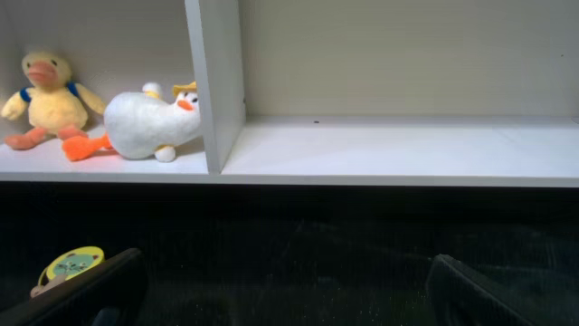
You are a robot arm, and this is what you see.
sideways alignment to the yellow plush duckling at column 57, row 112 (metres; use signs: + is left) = 0.31
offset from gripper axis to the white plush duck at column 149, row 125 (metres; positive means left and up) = 0.16, -0.04
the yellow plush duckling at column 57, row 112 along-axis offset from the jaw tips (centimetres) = 30
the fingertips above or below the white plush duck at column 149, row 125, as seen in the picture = below
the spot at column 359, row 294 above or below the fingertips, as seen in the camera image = below
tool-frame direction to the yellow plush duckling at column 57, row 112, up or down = down
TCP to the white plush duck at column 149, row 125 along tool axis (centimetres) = 23
